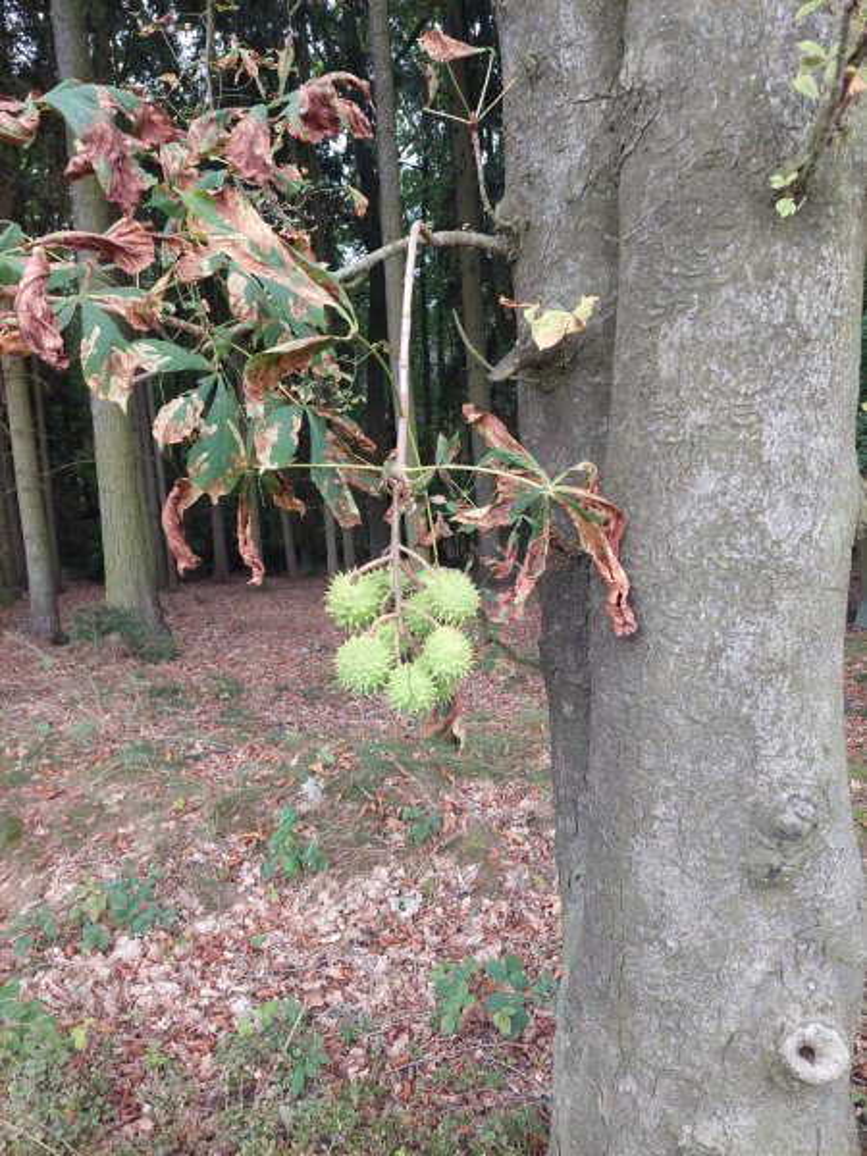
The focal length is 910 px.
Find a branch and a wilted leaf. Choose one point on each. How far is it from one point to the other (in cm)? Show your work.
Branch: at (428, 239), depth ≈ 92.5 cm
Wilted leaf: at (39, 313), depth ≈ 81.4 cm
Gap in the image plane ≈ 36.2 cm
Depth gap = 92.5 - 81.4 = 11.1 cm
Straight-line distance = sqrt(gap in the image plane^2 + depth gap^2) = sqrt(36.2^2 + 11.1^2) = 37.9 cm
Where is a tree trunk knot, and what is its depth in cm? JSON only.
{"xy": [783, 839], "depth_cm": 91.2}
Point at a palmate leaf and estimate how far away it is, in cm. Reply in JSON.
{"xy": [126, 357], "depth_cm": 90.1}
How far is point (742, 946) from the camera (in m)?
0.939
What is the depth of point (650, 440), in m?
0.935
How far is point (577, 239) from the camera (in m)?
1.061
